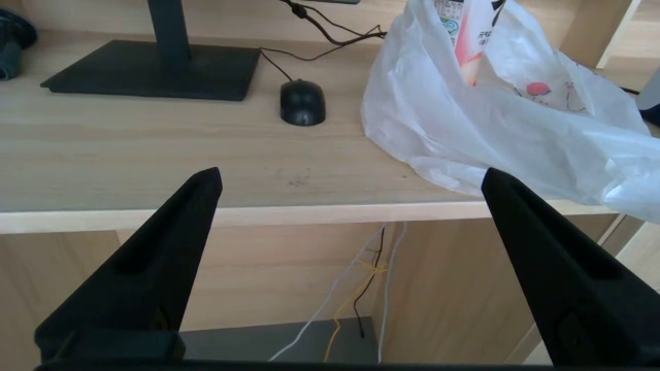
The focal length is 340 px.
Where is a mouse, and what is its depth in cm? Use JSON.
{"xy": [301, 93], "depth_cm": 37.1}
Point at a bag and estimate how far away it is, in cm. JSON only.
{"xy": [543, 124], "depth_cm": 22.2}
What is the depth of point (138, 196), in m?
0.247
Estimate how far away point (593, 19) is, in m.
0.649
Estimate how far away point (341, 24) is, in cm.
64.1
